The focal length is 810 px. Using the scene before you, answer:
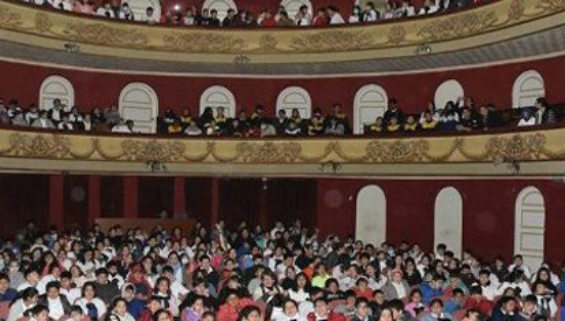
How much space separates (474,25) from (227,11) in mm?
9890

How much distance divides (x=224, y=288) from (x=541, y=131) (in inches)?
404

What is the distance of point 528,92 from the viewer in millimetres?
24389

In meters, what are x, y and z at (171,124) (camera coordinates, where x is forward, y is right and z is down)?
(26.25, -3.60, -1.15)

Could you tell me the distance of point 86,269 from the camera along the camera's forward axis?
16215mm

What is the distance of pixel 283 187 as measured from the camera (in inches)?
1145

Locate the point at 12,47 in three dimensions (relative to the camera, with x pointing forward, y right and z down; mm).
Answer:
(24027, -8008, -3365)

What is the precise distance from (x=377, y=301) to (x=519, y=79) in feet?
44.4

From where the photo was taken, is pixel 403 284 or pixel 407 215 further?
pixel 407 215

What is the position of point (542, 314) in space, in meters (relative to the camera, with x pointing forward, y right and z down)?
(12.48, 3.98, 2.36)

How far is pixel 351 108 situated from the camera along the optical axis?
1139 inches

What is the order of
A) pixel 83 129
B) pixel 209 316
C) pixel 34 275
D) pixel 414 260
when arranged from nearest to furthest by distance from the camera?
pixel 209 316 < pixel 34 275 < pixel 414 260 < pixel 83 129

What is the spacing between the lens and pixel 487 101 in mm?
25665

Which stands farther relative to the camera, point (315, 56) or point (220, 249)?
point (315, 56)

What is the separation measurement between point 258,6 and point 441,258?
13.6 m

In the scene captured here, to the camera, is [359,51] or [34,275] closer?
[34,275]

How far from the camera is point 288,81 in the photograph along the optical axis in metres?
29.4

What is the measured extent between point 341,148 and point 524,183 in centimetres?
551

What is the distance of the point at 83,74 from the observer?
27555mm

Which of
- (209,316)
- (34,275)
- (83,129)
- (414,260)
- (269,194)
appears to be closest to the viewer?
(209,316)

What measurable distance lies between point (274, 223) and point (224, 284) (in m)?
14.7

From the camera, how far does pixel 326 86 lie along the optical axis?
29169 mm

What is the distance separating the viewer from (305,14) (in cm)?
2804
